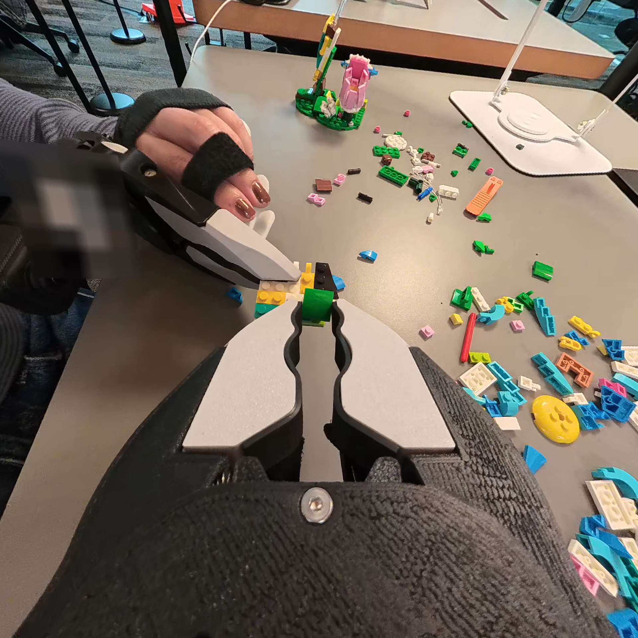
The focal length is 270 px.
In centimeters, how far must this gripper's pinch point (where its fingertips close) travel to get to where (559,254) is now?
28.9

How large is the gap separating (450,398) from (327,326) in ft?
0.446

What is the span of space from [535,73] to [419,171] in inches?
18.73

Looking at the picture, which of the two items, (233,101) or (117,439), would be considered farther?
(233,101)

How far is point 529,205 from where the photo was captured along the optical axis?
31.4 cm

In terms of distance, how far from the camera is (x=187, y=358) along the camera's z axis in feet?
0.599

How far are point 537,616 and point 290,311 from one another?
96 millimetres

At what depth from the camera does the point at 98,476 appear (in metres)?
0.145

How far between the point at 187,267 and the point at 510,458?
231 mm

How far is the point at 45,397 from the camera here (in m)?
0.239

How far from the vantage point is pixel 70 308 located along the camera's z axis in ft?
0.988

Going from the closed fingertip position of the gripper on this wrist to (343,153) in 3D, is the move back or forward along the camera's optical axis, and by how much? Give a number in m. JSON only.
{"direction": "forward", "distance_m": 0.183}

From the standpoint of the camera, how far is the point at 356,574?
0.041 meters

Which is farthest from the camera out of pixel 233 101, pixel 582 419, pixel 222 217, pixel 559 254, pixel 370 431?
pixel 233 101

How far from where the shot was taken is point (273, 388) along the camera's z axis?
0.077m

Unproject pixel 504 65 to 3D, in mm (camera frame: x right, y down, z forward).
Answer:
(339, -462, 488)

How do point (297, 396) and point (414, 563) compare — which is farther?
point (297, 396)

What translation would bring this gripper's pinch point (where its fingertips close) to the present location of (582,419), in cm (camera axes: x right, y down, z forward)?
(18.6, 8.1, 4.6)

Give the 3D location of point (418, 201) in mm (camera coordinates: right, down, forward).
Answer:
(110, -130, 296)

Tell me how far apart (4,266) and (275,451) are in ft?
0.571

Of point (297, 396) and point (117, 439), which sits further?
point (117, 439)

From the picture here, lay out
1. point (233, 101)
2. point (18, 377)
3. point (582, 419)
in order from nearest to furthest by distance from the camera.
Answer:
point (582, 419) < point (18, 377) < point (233, 101)

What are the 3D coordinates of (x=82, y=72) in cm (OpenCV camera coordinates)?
(-152.1, -158.3, 172.2)

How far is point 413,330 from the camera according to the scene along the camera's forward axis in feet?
0.699

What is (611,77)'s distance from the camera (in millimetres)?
508

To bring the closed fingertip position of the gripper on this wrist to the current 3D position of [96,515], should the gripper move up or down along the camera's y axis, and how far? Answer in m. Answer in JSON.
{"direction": "down", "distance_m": 0.047}

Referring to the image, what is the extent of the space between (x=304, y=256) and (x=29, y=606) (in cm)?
24.9
